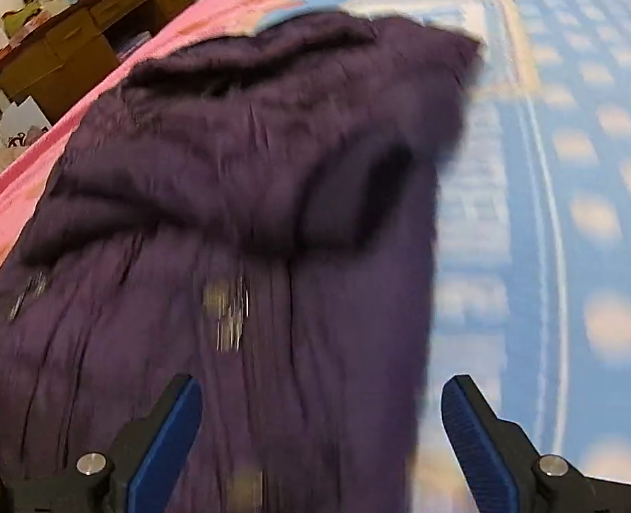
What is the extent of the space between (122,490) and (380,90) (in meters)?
0.290

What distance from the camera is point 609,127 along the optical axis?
0.230m

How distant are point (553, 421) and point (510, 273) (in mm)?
77

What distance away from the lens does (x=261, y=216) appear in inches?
8.91

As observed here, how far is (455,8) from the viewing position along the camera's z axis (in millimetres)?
434

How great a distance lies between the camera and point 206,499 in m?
0.146

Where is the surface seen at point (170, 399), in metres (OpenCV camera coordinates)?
(-0.036, 0.035, 0.094)

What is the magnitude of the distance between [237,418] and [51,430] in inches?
4.88

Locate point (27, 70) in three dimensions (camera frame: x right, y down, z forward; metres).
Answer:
(-1.251, -0.826, 1.354)

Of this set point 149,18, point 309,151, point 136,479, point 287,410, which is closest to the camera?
point 136,479

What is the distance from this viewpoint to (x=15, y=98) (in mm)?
1507

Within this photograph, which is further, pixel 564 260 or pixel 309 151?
pixel 309 151

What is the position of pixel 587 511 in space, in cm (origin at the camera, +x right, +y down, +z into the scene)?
(4.9, 4.6, 5.2)

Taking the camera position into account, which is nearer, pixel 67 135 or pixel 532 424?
pixel 532 424

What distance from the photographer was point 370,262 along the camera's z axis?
0.657 feet

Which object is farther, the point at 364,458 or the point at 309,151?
the point at 309,151

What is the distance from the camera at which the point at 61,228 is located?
295mm

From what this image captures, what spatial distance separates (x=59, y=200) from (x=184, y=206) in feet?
0.510

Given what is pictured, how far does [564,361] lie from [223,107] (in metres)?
0.288

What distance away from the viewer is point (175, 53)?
41.4 centimetres

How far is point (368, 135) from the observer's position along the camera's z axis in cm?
24.5

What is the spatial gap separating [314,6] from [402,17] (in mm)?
254

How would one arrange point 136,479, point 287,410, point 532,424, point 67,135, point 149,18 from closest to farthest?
point 136,479 → point 532,424 → point 287,410 → point 67,135 → point 149,18
